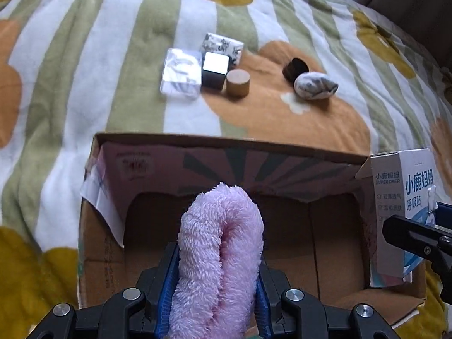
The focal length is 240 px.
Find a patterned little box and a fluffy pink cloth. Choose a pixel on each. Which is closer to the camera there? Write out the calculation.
Patterned little box: pixel (223, 45), depth ≈ 32.4 cm
Fluffy pink cloth: pixel (218, 278), depth ≈ 8.5 cm
Depths: 8.5 < 32.4
Closer: fluffy pink cloth
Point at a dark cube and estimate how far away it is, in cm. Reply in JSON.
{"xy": [214, 69], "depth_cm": 29.5}
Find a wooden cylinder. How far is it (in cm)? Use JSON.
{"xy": [237, 83], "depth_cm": 30.1}
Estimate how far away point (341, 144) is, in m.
0.318
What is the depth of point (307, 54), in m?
0.367
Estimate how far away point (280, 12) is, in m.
0.407
